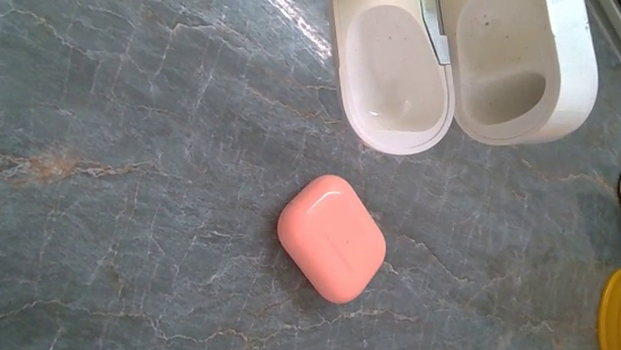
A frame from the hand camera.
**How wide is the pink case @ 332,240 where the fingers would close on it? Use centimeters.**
5.7 cm.

